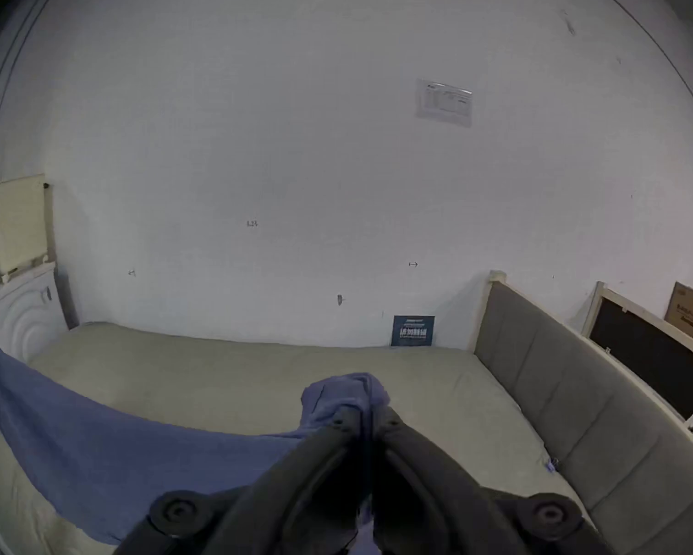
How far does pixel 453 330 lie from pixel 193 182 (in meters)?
1.225

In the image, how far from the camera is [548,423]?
461mm

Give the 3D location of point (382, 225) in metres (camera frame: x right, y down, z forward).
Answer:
(0.126, -0.187, 0.923)

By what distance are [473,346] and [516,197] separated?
0.669 m

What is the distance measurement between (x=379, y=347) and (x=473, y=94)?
1.083 m

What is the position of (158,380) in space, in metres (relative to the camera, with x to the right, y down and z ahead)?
(-0.646, 0.329, 0.693)

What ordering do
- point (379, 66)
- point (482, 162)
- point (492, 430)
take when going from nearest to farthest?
point (492, 430), point (379, 66), point (482, 162)

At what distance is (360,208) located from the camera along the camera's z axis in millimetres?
904

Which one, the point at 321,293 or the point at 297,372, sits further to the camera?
the point at 321,293

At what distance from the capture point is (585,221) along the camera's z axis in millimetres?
909

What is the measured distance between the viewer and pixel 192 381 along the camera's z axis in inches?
28.43

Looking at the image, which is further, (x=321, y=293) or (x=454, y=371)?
(x=321, y=293)

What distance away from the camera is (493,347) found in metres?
0.817

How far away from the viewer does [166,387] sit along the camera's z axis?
0.670 meters

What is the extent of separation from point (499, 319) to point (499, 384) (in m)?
0.236

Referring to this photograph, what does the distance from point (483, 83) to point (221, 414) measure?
1.450 meters

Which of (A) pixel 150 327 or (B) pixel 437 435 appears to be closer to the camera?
(B) pixel 437 435

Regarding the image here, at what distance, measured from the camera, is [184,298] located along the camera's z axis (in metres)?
0.978

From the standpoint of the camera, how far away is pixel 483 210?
0.908 meters

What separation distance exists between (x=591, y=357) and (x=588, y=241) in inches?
37.31

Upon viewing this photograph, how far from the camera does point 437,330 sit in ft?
3.445

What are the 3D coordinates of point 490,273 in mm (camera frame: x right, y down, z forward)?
(589, -23, 965)

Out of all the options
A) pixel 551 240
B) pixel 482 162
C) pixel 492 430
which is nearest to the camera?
pixel 492 430
